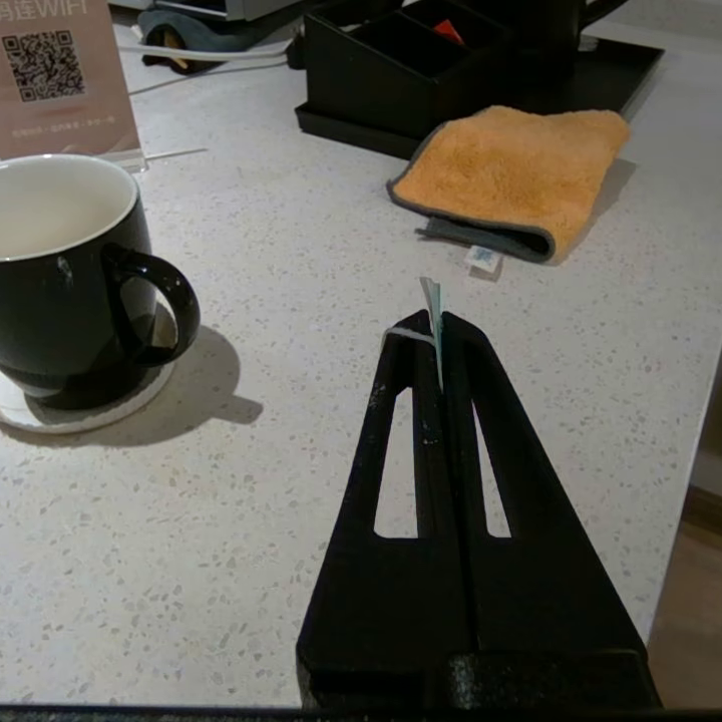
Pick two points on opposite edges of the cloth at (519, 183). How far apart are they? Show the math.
Physical size: about 14.4 cm
Edge pixels: (396, 178), (600, 187)
Size in pixels = sqrt((600 - 396)^2 + (187 - 178)^2) = 204 px
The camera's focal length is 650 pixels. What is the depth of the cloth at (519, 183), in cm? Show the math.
Distance from the camera = focal length * physical size / size in pixels = 650 * 14.4 / 204 = 45.9 cm
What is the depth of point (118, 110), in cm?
48.1
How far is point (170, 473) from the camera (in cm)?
29.4
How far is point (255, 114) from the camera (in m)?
0.580
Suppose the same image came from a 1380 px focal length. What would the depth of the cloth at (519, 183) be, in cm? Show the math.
Distance from the camera = focal length * physical size / size in pixels = 1380 * 14.4 / 204 = 97.4 cm
